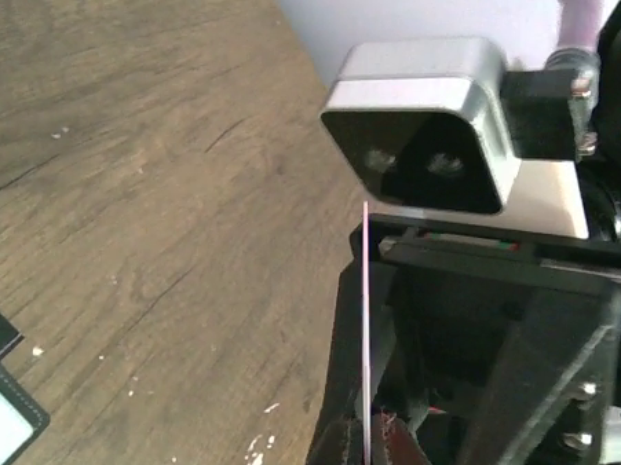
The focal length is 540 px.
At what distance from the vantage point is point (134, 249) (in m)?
0.355

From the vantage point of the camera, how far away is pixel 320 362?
1.540 feet

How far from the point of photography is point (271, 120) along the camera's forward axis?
522mm

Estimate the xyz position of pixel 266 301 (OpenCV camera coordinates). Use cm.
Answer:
(-3.5, 5.6, 43.8)

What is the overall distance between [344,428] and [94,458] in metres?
0.256

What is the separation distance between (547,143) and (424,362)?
0.297 feet

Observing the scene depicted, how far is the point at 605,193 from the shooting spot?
0.612 ft

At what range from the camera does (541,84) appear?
0.359 feet

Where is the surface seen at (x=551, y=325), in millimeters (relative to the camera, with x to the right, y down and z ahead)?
(60, 23, 128)

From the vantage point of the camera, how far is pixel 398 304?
0.526 feet

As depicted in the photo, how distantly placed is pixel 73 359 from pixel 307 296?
0.727ft

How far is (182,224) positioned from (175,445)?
14.8cm

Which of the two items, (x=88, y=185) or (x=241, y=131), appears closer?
(x=88, y=185)

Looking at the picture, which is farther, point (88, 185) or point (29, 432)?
point (88, 185)

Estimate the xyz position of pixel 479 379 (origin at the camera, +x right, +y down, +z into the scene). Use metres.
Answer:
(0.055, 0.048, 0.169)

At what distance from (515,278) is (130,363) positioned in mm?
255

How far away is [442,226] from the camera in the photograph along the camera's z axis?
0.561 feet

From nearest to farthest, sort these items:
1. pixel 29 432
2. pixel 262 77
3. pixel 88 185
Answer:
pixel 29 432 < pixel 88 185 < pixel 262 77

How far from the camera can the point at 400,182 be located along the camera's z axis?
13.9 centimetres

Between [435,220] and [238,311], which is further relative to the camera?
[238,311]

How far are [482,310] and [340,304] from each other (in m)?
0.042

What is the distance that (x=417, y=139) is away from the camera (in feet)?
0.402

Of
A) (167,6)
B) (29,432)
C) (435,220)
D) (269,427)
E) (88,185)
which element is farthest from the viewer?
(167,6)
